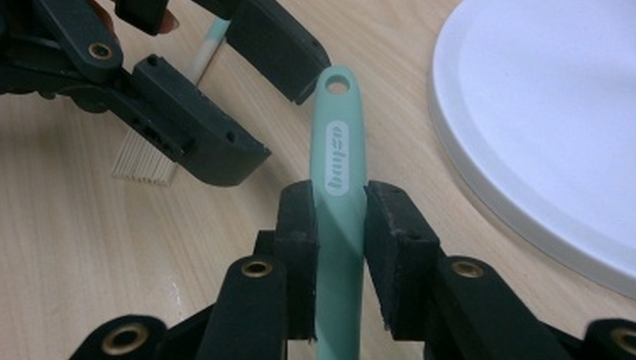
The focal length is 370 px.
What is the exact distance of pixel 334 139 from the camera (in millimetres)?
95

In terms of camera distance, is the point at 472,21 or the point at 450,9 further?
the point at 450,9

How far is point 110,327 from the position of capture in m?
0.056

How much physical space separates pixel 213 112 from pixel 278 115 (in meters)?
0.092

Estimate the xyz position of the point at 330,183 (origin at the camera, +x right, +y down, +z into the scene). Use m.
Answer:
(0.003, 0.001, 0.092)

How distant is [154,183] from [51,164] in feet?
0.196

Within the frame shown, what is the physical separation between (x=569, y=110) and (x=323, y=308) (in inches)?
5.85

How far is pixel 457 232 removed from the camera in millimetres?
149

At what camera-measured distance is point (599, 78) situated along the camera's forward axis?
0.174m

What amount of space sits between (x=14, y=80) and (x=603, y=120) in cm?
20.9

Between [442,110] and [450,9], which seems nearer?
[442,110]

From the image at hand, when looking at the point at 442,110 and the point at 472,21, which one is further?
the point at 472,21

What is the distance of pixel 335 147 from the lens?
0.095 metres

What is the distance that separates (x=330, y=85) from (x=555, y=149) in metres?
0.108

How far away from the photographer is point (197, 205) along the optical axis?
0.164m

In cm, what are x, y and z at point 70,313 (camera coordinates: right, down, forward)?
(-9.8, 5.3, 14.1)

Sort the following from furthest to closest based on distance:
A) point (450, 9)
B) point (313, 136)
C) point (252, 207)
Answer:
point (450, 9) > point (252, 207) > point (313, 136)

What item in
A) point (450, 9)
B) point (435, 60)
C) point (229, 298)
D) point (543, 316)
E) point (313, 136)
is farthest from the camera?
point (450, 9)

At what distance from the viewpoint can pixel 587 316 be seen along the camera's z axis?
130mm

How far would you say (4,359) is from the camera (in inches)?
5.23

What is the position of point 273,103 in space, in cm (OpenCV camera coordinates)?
(-2.4, -4.0, 19.4)

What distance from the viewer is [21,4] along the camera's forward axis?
0.289ft

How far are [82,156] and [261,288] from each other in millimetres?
167
